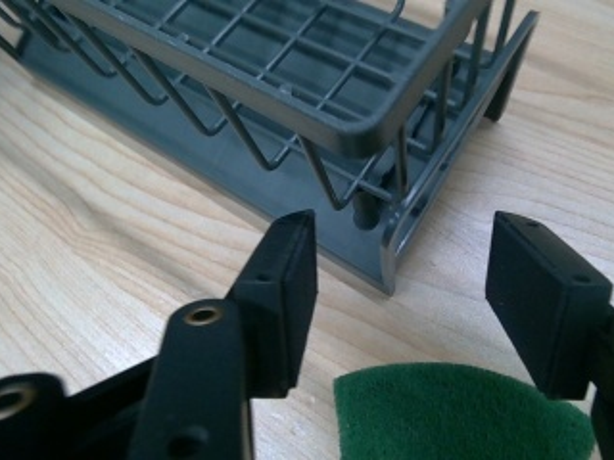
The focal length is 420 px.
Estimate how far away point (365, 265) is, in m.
0.145
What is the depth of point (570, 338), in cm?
7.1
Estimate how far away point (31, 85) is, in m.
0.222
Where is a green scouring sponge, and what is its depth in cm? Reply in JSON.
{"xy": [425, 409], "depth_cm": 9.9}
